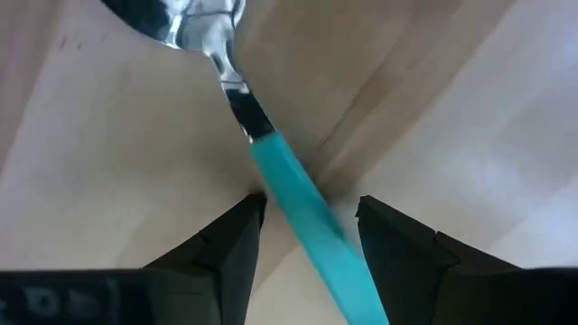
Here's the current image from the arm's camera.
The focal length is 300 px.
Left or right: which way must the jaws travel to line up with the teal-handled spoon at (270, 171)? Answer: left
Please report the distance between the lens and the teal-handled spoon at (270, 171). Answer: 103 millimeters
For pointing straight at the teal-handled spoon at (270, 171), is the needed shift up or down in the camera frame? Answer: up
